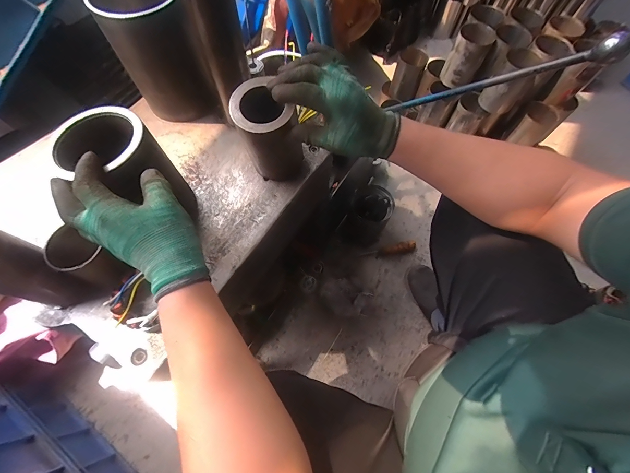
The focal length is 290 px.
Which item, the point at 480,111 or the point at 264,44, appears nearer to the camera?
the point at 264,44

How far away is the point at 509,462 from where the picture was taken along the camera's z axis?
0.246 metres

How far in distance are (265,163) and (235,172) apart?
0.060 m

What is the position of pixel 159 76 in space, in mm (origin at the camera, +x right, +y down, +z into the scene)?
(-249, -256, 470)

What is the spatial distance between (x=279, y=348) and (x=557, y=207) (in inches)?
27.21

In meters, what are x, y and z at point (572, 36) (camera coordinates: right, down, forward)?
(0.655, -0.509, 0.748)

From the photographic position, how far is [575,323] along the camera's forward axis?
267mm

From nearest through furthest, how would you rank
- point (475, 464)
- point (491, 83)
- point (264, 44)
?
point (475, 464), point (491, 83), point (264, 44)

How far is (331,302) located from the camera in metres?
0.824

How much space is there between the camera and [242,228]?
0.468m

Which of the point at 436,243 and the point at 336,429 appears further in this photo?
the point at 436,243

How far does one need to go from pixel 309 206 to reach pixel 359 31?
26.42 inches

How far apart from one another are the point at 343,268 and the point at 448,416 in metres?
0.607

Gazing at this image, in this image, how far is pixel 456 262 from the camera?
19.18 inches

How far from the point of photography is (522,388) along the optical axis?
275 millimetres

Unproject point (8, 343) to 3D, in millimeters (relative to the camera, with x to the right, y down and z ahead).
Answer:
(-634, 222, 608)

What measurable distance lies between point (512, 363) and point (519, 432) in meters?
0.068

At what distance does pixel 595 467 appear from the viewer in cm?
17.7

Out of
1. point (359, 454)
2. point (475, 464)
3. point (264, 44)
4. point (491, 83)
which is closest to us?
point (475, 464)

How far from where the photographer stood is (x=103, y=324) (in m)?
0.413

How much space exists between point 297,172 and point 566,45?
0.793m

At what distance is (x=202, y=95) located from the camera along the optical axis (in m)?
0.517

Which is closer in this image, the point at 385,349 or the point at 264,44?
the point at 264,44
